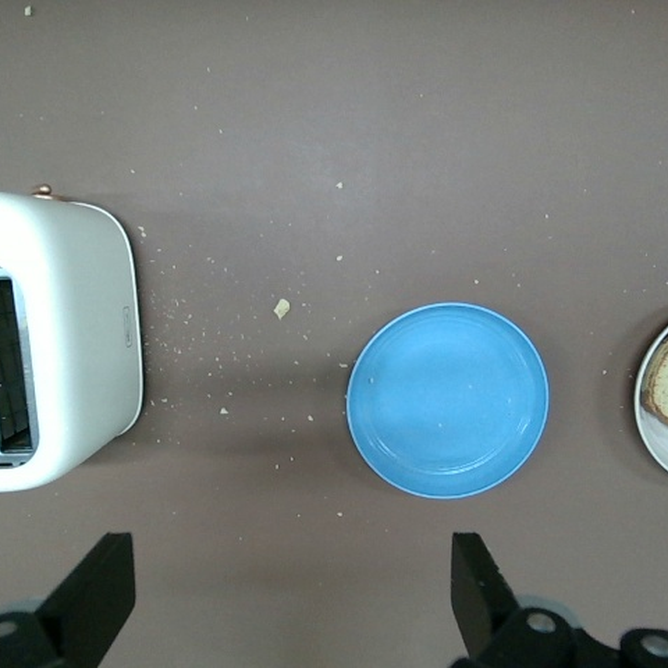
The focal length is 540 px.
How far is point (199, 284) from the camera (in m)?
0.534
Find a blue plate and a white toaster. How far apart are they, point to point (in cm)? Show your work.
Blue plate: at (446, 400), depth ≈ 54.7 cm
White toaster: at (38, 272), depth ≈ 37.5 cm
Offset in the image plane ≈ 34.0 cm
Depth offset = 54.7 - 37.5 = 17.2 cm
Total distance = √(offset in the image plane² + depth offset²) = √(34.0² + 17.2²) = 38.1 cm
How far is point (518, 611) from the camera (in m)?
0.110
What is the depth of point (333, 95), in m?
0.507
